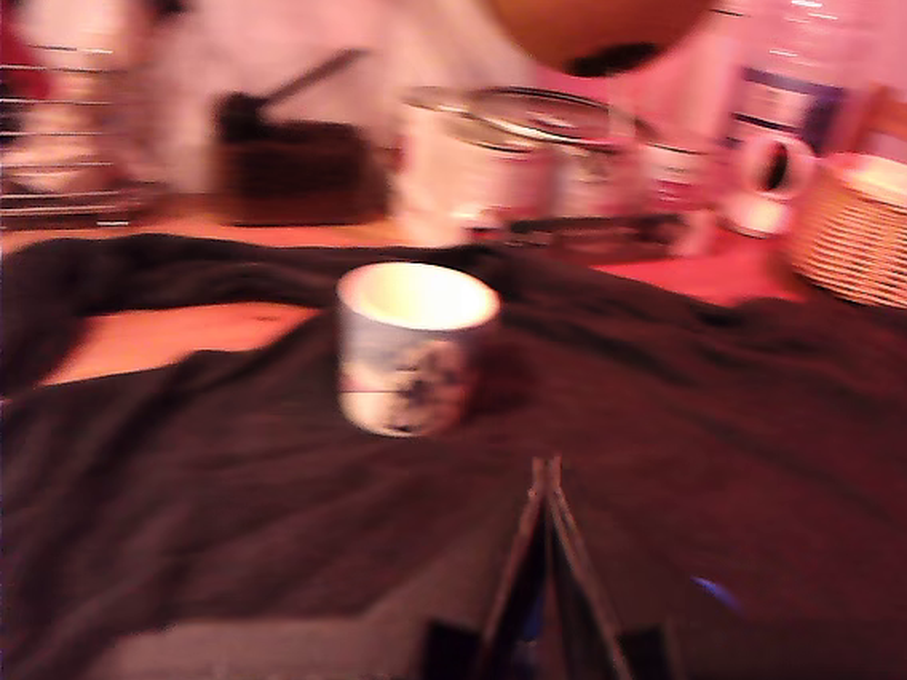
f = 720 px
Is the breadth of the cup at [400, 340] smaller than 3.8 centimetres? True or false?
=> False.
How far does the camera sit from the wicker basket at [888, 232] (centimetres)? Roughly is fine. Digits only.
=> 67
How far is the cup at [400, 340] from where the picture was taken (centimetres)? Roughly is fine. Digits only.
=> 39
